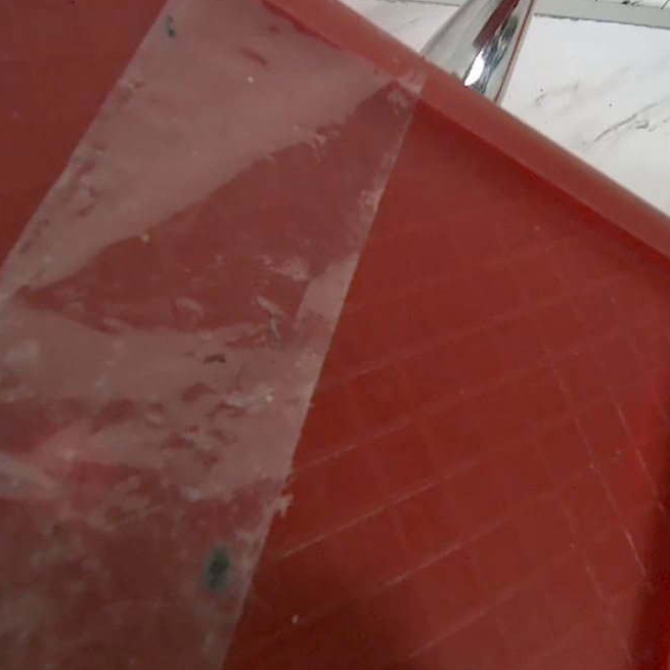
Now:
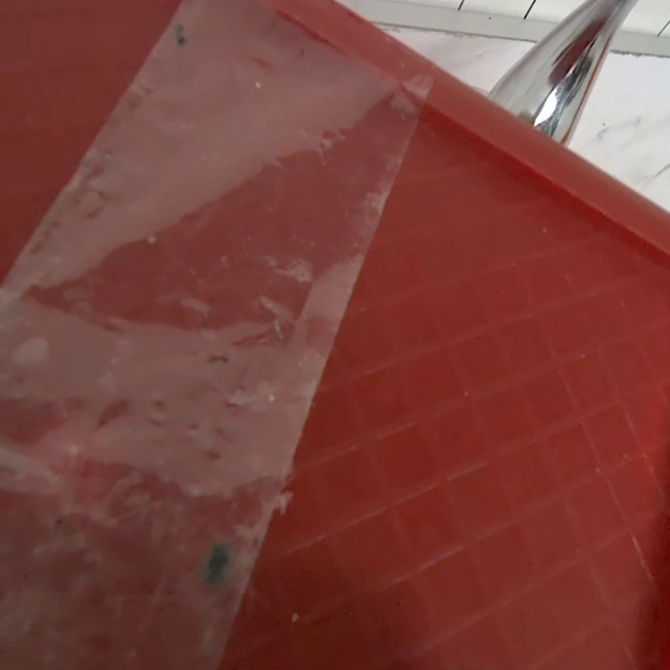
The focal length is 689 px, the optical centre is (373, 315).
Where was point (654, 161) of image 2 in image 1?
[593, 125]
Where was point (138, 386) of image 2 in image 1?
moved
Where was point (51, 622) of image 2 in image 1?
moved
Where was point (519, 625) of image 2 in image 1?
moved
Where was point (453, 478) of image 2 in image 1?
moved
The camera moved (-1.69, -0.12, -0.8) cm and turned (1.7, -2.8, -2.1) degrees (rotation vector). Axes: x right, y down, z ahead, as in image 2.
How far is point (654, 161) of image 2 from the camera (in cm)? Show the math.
Same point in image 1: (593, 125)
Lens distortion: small, but non-square pixels can throw off triangulation
Depth by eye ≈ 51.2 cm
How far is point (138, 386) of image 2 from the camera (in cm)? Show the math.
Same point in image 1: it moved, so can't triangulate
Depth by eye ≈ 10.2 cm
